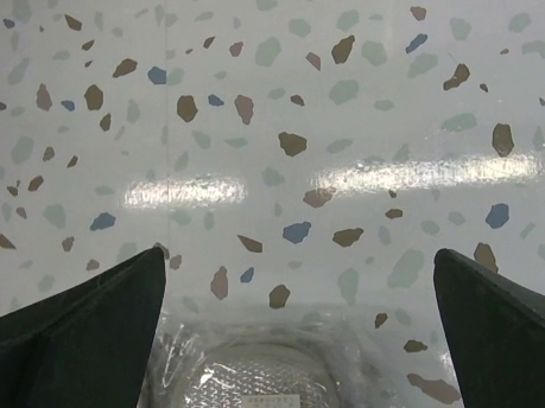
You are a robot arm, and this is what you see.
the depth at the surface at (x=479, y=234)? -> Its depth is about 268 millimeters.
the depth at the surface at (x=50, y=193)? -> Its depth is about 338 millimeters.
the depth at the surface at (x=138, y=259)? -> Its depth is about 133 millimeters.
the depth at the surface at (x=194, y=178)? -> Its depth is about 314 millimeters.
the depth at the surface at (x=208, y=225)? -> Its depth is about 308 millimeters.
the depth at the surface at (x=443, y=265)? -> Its depth is about 137 millimeters.
